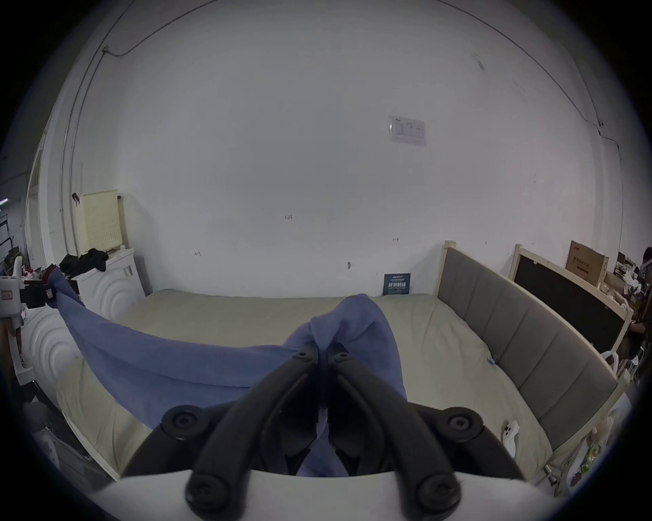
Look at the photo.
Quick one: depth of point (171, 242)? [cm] 104.2 centimeters
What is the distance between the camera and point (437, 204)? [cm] 98.2 centimeters
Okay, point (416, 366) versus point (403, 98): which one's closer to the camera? point (416, 366)
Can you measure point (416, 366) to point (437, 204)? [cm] 88.0 centimeters
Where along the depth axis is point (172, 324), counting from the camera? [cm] 75.5 centimeters
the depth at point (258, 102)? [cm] 78.7 centimeters
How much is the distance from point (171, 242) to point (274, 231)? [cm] 77.5 centimeters
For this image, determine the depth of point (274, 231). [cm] 103.6 centimeters
